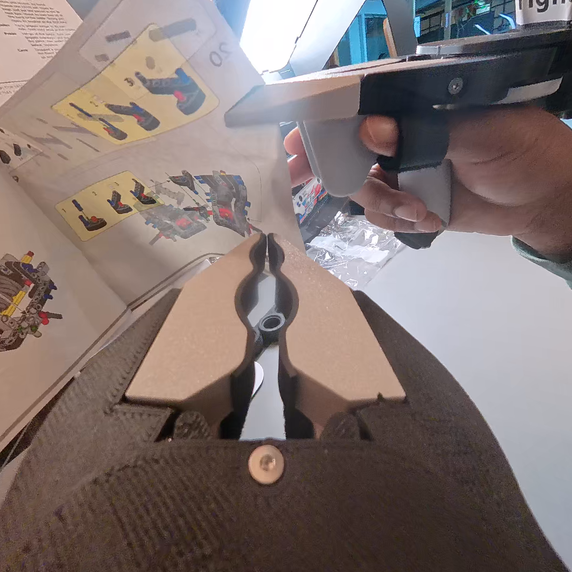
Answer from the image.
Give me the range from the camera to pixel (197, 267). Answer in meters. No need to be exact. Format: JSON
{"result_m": 0.33}
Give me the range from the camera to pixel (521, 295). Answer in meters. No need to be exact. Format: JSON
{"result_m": 0.42}
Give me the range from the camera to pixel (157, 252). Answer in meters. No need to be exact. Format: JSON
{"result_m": 0.31}
